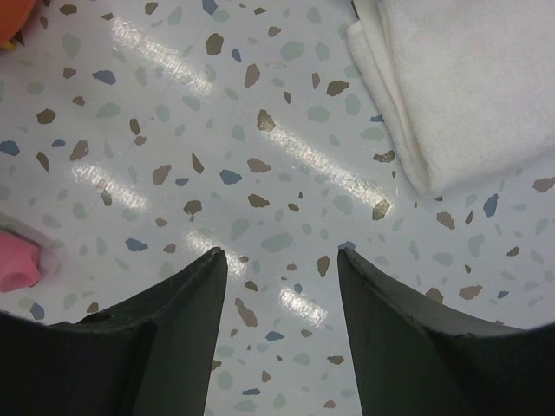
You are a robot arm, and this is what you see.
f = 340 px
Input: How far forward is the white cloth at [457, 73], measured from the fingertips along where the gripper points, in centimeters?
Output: Approximately 17.7 centimeters.
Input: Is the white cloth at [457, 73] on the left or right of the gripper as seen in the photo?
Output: Right.
